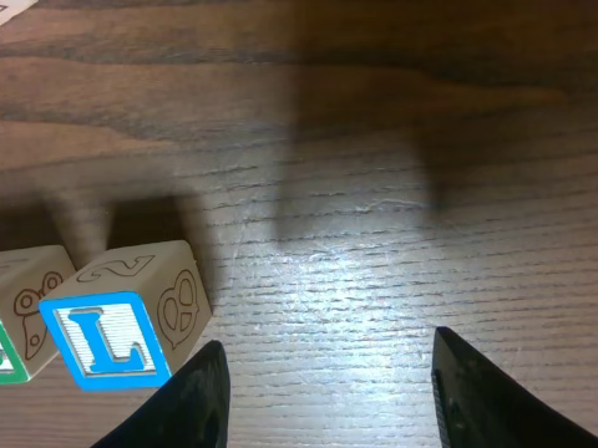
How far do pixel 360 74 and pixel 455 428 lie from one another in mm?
84

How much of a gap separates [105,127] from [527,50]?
0.372ft

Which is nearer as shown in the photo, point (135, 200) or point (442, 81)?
point (442, 81)

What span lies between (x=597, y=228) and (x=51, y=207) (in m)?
0.161

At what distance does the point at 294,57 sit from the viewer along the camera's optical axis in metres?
0.102

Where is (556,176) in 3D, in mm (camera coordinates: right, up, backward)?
(67, 13, -102)

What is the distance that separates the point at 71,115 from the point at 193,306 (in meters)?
0.066

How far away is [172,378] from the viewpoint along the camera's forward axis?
0.076 metres

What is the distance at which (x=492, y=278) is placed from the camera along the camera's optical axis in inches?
4.55

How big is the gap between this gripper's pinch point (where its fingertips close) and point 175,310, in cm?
4.5

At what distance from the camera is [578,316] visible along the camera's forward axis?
0.380 ft

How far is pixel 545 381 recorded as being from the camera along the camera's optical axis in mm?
126

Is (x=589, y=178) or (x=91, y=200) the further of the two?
(x=91, y=200)

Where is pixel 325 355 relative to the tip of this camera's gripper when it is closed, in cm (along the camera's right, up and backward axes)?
(0.5, -1.0, -4.1)

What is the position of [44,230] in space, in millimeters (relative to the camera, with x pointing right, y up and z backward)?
(-83, -2, -135)

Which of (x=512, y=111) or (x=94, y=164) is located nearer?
(x=512, y=111)

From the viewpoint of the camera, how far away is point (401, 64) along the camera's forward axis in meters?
0.098

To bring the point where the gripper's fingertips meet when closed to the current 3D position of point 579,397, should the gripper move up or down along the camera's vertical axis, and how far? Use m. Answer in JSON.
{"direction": "down", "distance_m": 0.022}

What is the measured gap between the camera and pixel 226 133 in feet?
0.369

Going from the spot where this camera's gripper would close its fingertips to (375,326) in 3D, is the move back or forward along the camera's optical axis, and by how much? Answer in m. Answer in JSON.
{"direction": "forward", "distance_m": 0.034}

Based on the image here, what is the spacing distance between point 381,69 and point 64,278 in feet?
0.382

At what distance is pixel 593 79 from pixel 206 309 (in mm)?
125

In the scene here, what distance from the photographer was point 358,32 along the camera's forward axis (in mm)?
97

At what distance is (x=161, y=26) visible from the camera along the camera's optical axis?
104 mm

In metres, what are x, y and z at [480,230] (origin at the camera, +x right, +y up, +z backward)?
(0.051, -0.002, -0.111)
